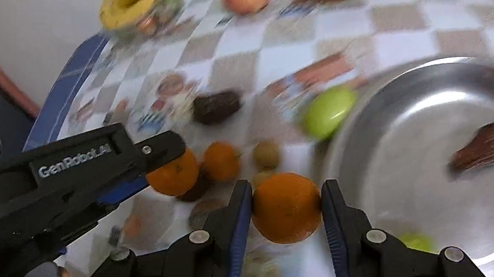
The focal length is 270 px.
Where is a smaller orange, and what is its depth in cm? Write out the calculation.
Location: (221, 159)
Endpoints: (221, 141), (221, 182)
Span in the image = 182 - 141 = 41 px
Physical span ≈ 3.5 cm
Depth = focal length * physical span / span in the image = 270 * 3.5 / 41 = 23.0 cm
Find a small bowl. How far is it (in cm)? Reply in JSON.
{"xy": [165, 4], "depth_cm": 42.4}
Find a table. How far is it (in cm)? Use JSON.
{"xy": [393, 17], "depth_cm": 27.1}
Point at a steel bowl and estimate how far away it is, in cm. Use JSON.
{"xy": [414, 140], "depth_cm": 20.1}
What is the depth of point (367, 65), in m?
0.250
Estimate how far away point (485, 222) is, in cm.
14.7
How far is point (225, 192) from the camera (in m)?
0.231
